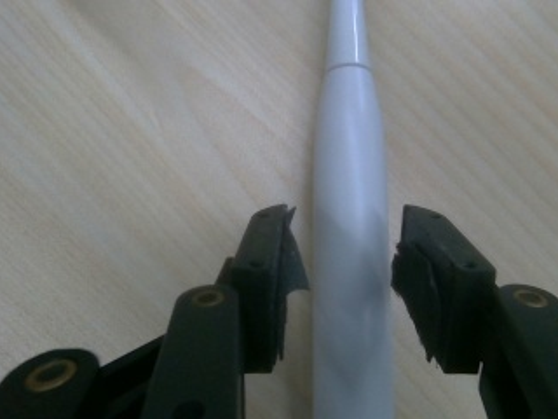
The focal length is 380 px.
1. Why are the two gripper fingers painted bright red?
The gripper fingers aren't red; they're black or very dark grey.
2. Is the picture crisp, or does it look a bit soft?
A bit soft and grainy
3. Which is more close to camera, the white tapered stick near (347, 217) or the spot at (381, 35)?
white tapered stick near (347, 217)
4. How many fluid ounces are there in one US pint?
16 US fluid ounces
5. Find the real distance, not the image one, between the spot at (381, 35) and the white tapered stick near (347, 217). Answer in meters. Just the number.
0.087
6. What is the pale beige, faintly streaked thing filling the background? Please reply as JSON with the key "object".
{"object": "wood-grain surface"}
